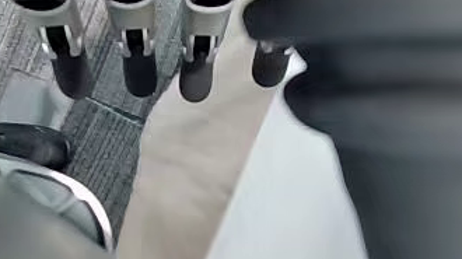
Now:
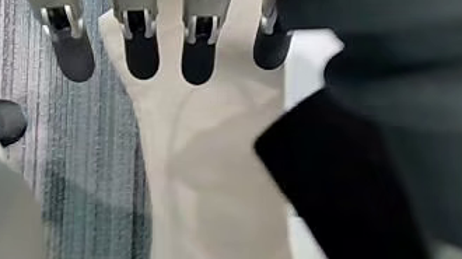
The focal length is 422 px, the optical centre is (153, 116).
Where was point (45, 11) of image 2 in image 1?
on the gripper
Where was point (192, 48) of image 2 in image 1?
on the gripper
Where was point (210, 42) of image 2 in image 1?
on the gripper
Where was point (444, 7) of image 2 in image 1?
on the gripper
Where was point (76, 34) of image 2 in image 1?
on the gripper
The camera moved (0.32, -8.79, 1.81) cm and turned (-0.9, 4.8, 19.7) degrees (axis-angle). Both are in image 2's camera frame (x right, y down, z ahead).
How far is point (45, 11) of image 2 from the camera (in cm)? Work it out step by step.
Same point in image 1: it moves with the camera, so can't triangulate
Estimated depth ≈ 13.6 cm
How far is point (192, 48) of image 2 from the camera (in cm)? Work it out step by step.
Same point in image 1: it moves with the camera, so can't triangulate
Estimated depth ≈ 16.5 cm
